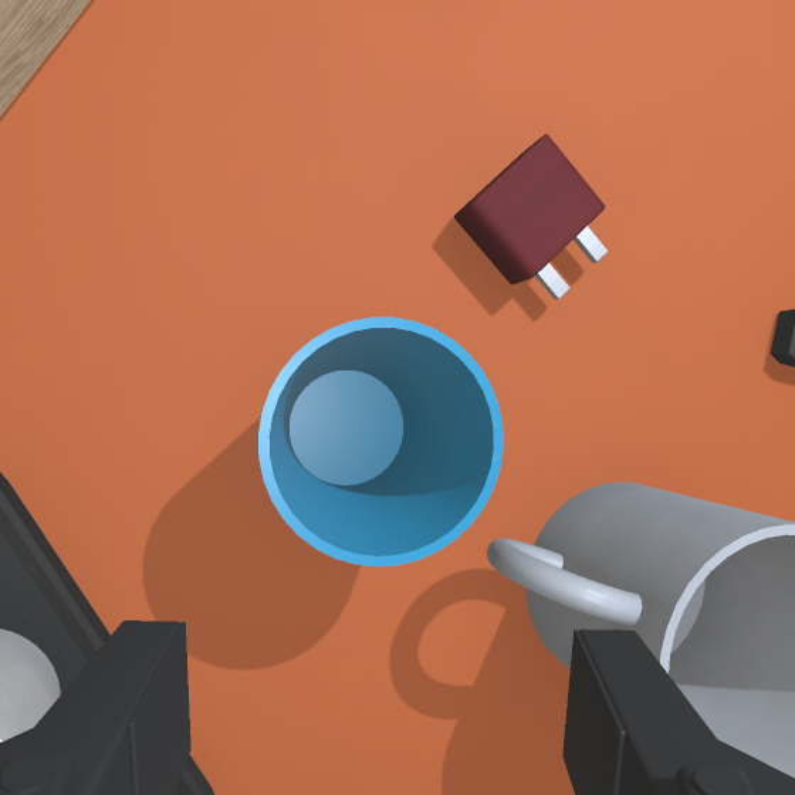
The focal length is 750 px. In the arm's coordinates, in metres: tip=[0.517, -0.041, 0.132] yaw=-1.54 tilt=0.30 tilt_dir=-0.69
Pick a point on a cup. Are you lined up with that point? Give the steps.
Cup: pixel (381, 442)
Spot straight below the gripper: (306, 537)
Offset right in the image ~ 0.035 m
Offset up in the image ~ 0.021 m
Image right, in the arm's axes = (cos(yaw), sin(yaw)) = (cos(-1.54), sin(-1.54)) = (0.031, -1.000)
Image up, in the arm's axes = (-sin(yaw), cos(yaw)) = (1.000, 0.031)
Move = offset right * image right + offset up * image up = 0.035 * (0.031, -1.000) + 0.021 * (1.000, 0.031) = (0.022, -0.034) m
New position = tip + move = (0.517, -0.041) + (0.022, -0.034) = (0.539, -0.075) m
Distance to move = sqrt(0.022**2 + (-0.034)**2) = 0.040 m
Lined up (within 0.02 m)? 0.040 >= 0.02, so no
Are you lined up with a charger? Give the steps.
Charger: pixel (534, 216)
Spot straight below the gripper: (306, 537)
Offset right in the image ~ 0.086 m
Offset up in the image ~ 0.107 m
Image right, in the arm's axes = (cos(yaw), sin(yaw)) = (cos(-1.54), sin(-1.54)) = (0.031, -1.000)
Image up, in the arm's axes = (-sin(yaw), cos(yaw)) = (1.000, 0.031)
Move = offset right * image right + offset up * image up = 0.086 * (0.031, -1.000) + 0.107 * (1.000, 0.031) = (0.110, -0.083) m
New position = tip + move = (0.517, -0.041) + (0.110, -0.083) = (0.627, -0.124) m
Distance to move = sqrt(0.110**2 + (-0.083)**2) = 0.138 m
Lined up (within 0.02 m)? 0.138 >= 0.02, so no
